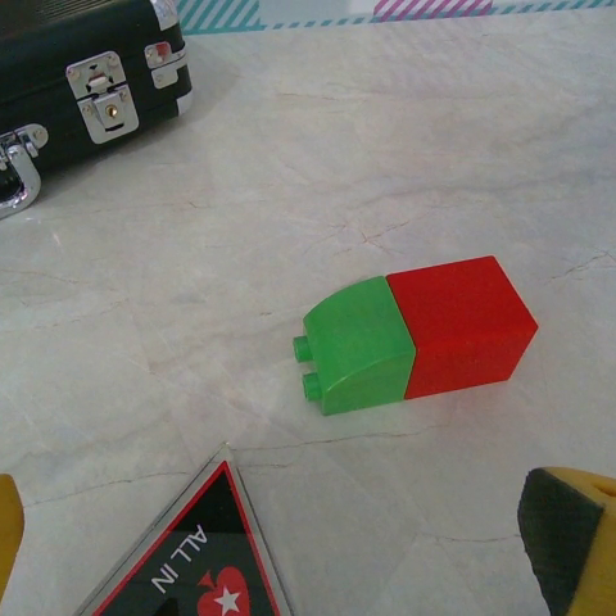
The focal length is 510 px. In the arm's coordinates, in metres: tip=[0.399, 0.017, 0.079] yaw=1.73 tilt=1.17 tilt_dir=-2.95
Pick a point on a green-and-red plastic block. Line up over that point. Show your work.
Green-and-red plastic block: pixel (417, 334)
Spot straight below the gripper: (287, 579)
Offset right in the picture: about 0.043 m
Offset up in the picture: about 0.061 m
Picture right, in the arm's axes = (cos(yaw), sin(yaw)) = (cos(1.73), sin(1.73)) = (-0.159, 0.987)
Picture up, in the arm's axes = (-sin(yaw), cos(yaw)) = (-0.987, -0.159)
Move = offset right * picture right + offset up * picture up = 0.043 * (-0.159, 0.987) + 0.061 * (-0.987, -0.159) = (-0.067, 0.033) m
New position = tip + move = (0.399, 0.017) + (-0.067, 0.033) = (0.332, 0.050) m
Length of the move = sqrt((-0.067)^2 + 0.033^2) = 0.075 m
Lined up before moving (within 0.02 m)? 0.075 >= 0.02, so no
